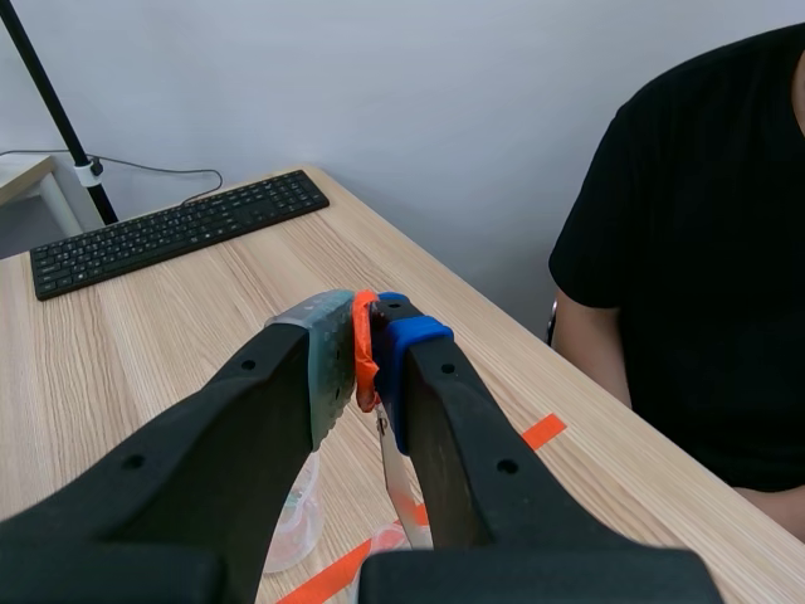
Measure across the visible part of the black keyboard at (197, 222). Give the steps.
Actual size ≈ 41.5 cm
Opposite edges: (32, 276), (315, 185)
Size in the image = √((315 - 32)² + (276 - 185)²) = 297 px
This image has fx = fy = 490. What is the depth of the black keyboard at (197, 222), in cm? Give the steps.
Distance from the camera = focal length · actual size / size in the image = 490 · 41.5 / 297 = 68.5 cm
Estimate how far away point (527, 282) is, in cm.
103.5
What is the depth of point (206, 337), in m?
0.575
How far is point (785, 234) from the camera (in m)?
0.447
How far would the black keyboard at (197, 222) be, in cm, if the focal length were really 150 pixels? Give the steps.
Distance from the camera = focal length · actual size / size in the image = 150 · 41.5 / 297 = 21.0 cm
